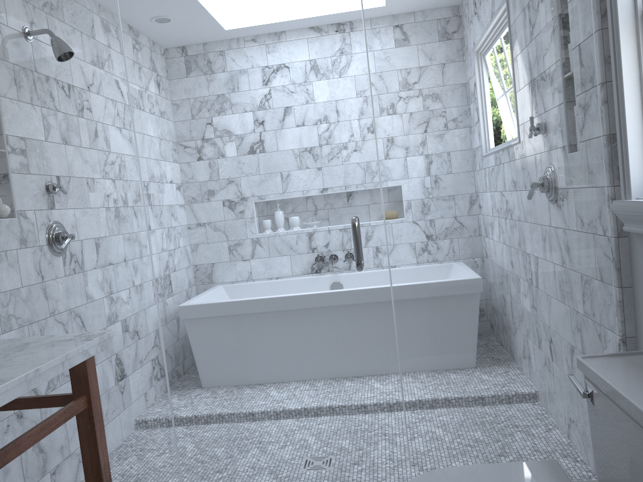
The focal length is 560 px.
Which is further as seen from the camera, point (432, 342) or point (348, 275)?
point (348, 275)

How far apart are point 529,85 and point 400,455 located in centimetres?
349

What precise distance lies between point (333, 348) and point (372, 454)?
1.17m

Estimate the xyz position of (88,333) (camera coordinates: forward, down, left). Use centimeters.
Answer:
(187, 31, 78)

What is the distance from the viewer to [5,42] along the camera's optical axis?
5335 mm

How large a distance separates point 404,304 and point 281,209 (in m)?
1.89

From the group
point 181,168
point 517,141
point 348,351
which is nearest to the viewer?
point 348,351

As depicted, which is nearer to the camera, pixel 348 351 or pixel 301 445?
pixel 301 445

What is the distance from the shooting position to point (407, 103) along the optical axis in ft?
21.0

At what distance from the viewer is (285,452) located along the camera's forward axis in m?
3.97

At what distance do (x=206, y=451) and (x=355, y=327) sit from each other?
1610 millimetres

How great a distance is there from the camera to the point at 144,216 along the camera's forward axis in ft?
16.6

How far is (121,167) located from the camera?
5592 mm

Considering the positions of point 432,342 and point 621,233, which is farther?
point 432,342

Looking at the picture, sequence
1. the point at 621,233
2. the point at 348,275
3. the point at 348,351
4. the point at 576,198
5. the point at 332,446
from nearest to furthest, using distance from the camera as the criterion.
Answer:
the point at 621,233 → the point at 332,446 → the point at 576,198 → the point at 348,351 → the point at 348,275

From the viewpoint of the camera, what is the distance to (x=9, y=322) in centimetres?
440

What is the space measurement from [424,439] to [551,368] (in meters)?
1.23

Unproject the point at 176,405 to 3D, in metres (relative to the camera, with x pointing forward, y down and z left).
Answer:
(4.79, 1.41, 1.25)

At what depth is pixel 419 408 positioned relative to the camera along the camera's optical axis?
442 cm

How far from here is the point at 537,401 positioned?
4618 millimetres

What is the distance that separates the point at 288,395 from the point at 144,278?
1.81 meters

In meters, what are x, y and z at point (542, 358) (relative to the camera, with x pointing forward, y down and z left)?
(4.57, 0.96, -1.82)

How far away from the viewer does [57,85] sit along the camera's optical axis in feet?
17.9
